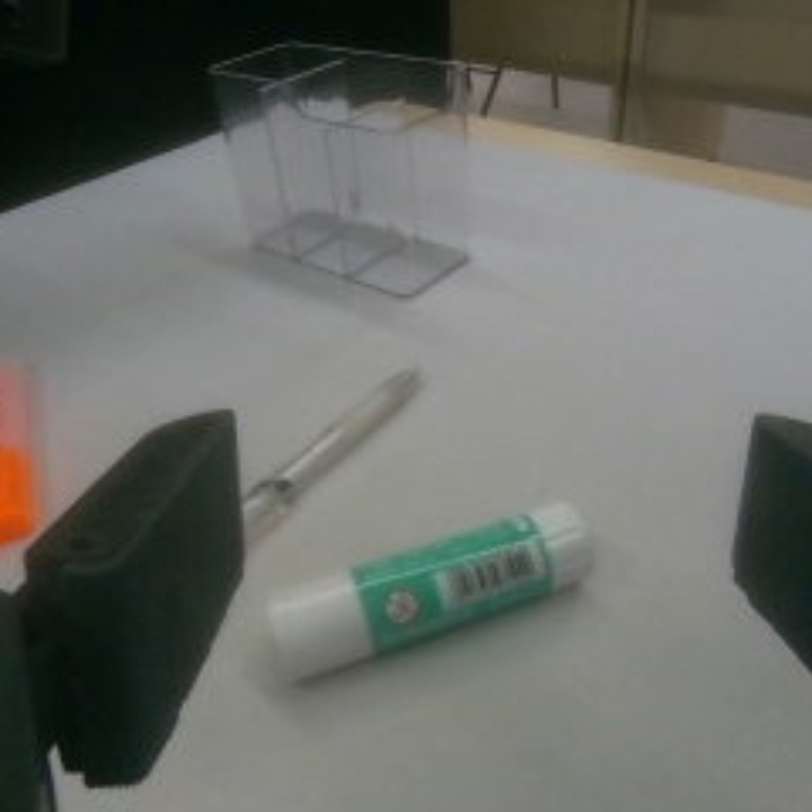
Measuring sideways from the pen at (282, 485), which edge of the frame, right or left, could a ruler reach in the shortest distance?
left
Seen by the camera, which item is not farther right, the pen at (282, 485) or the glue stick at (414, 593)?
the pen
